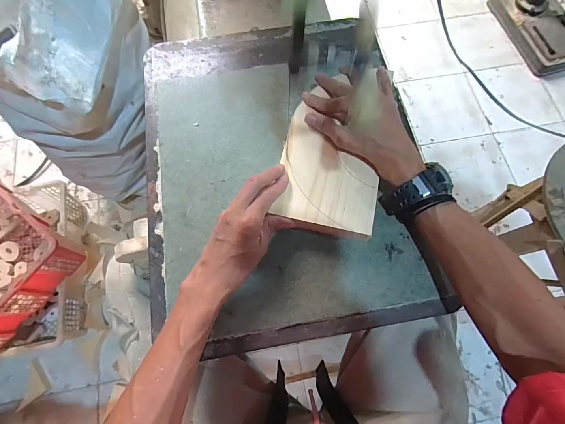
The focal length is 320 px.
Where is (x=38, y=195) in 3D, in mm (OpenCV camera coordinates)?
(-780, -51, 1010)

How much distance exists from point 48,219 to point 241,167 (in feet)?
3.202

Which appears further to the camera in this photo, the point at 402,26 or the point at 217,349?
the point at 402,26

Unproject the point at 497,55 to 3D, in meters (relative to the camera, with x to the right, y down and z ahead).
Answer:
(0.942, -0.688, 1.386)

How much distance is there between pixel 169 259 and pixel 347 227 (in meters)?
0.213

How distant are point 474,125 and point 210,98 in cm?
117.4

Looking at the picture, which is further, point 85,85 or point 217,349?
point 85,85

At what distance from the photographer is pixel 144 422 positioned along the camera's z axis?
262mm

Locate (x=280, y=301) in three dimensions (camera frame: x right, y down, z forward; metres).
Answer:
(-0.002, 0.102, 0.359)

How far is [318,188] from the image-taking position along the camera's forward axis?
376mm

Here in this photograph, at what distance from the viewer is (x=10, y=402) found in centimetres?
91.3

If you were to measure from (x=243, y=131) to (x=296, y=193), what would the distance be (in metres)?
0.132

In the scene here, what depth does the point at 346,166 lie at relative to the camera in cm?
38.3

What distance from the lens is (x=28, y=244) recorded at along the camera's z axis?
0.911m

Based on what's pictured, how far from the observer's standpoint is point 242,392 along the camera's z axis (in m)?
0.434

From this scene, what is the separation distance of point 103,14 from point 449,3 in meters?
1.593

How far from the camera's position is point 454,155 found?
3.959 feet

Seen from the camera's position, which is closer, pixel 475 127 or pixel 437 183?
pixel 437 183

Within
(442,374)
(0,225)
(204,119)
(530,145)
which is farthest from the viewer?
(530,145)

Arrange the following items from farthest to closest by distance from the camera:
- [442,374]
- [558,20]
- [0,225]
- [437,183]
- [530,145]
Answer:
[558,20] → [530,145] → [0,225] → [442,374] → [437,183]

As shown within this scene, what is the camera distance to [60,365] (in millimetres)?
982

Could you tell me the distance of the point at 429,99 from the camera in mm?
1292

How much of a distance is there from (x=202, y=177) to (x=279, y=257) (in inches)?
5.74
